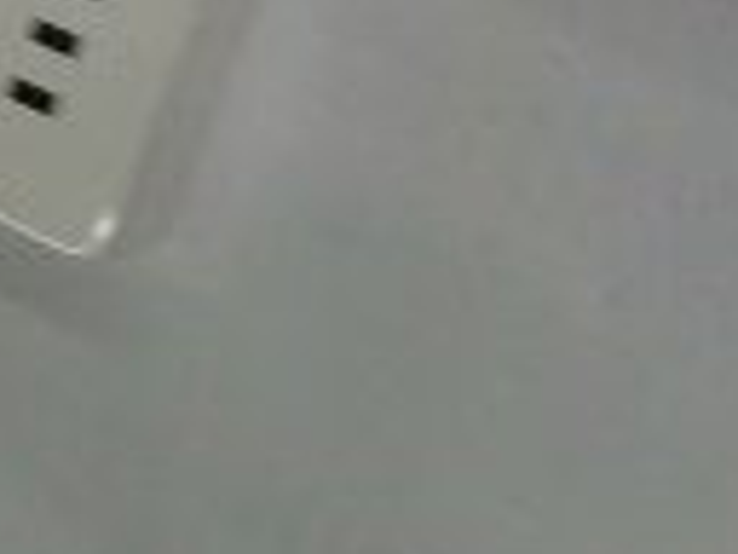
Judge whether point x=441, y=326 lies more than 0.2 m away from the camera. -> yep
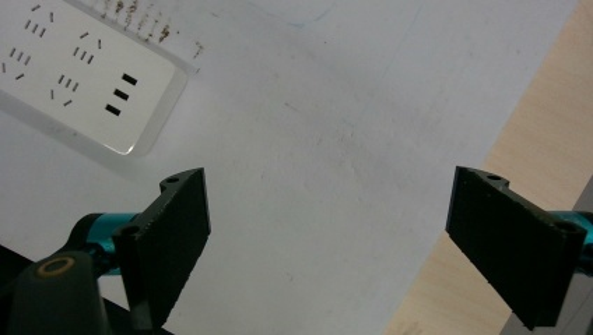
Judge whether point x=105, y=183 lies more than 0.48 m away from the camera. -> nope
